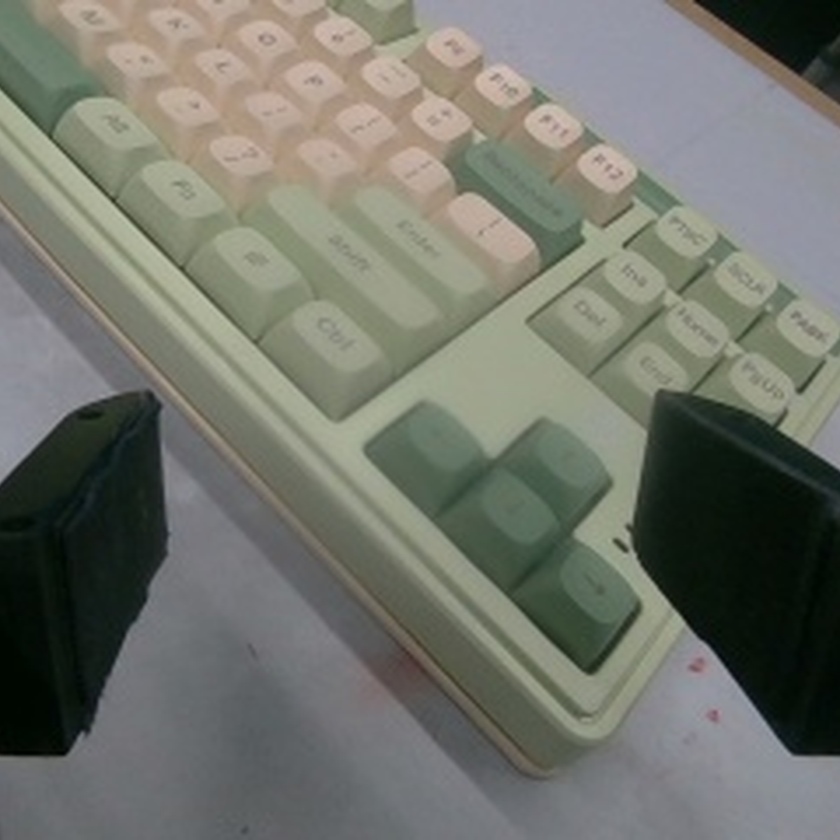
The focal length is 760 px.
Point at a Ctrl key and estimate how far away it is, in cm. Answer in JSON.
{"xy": [320, 348], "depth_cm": 14.8}
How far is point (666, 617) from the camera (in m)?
0.14
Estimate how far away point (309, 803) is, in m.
0.13
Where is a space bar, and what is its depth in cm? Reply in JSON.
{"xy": [15, 50], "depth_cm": 17.2}
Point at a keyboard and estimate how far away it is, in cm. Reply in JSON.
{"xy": [400, 278], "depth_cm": 16.4}
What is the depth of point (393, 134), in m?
0.19
